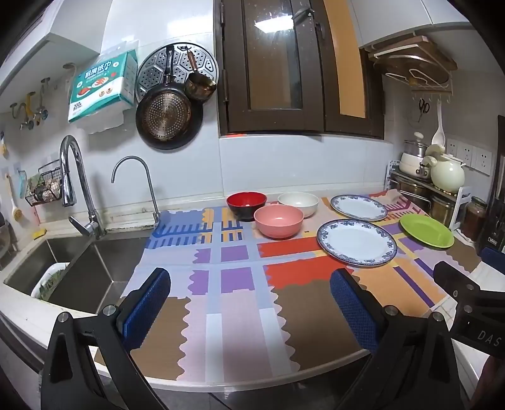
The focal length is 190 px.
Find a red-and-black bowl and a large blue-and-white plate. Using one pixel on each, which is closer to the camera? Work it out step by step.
Red-and-black bowl: at (239, 208), depth ≈ 53.1 cm
Large blue-and-white plate: at (356, 242), depth ≈ 43.4 cm
Comparison: 43.4 < 53.1
Closer: large blue-and-white plate
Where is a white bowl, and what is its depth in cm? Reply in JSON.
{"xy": [300, 200], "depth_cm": 63.2}
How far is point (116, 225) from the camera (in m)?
0.60
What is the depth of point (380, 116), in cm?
66.9
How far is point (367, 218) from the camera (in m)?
0.53
